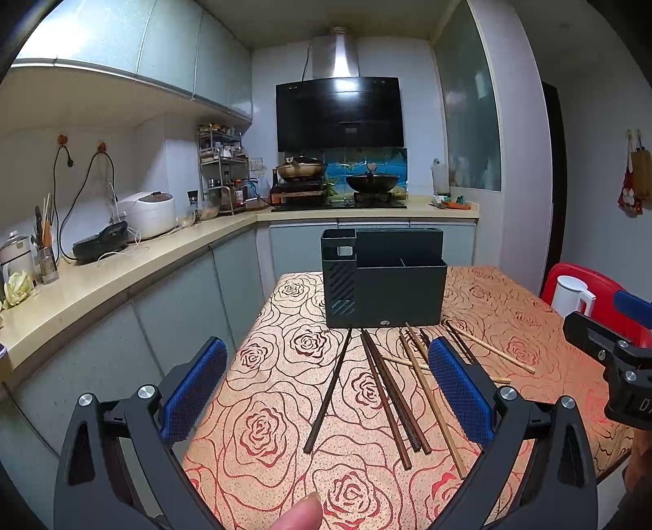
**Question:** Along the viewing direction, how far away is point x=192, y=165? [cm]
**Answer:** approximately 123.8 cm

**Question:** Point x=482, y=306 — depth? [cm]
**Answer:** approximately 45.8 cm

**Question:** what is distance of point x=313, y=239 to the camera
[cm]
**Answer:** approximately 129.5 cm

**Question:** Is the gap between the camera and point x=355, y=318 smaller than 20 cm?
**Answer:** no

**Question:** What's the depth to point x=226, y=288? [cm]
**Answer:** approximately 100.6 cm

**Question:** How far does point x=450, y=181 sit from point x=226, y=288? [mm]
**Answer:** approximately 1555 mm

